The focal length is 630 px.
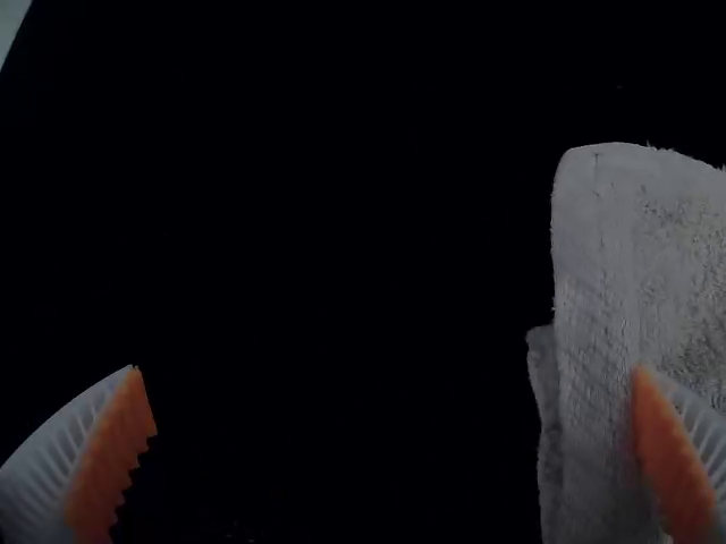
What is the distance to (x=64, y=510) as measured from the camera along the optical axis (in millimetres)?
85

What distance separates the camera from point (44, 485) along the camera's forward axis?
0.086 meters

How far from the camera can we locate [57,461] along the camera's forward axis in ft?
0.298

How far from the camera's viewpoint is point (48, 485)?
8.6 cm
